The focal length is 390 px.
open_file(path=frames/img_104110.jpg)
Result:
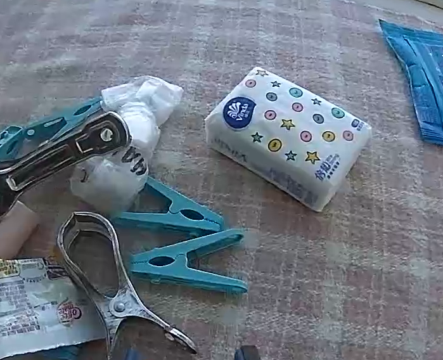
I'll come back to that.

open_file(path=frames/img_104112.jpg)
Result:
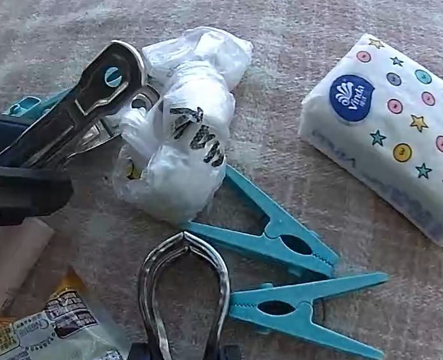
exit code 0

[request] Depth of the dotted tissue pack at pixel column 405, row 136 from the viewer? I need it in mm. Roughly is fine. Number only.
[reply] 125
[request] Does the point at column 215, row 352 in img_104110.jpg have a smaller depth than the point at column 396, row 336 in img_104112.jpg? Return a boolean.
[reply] false
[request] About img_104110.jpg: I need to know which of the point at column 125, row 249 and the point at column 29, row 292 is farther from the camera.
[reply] point at column 125, row 249
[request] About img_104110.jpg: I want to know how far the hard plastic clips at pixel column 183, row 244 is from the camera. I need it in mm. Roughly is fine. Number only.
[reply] 179
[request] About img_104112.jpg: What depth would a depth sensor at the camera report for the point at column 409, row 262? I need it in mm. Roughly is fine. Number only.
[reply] 133
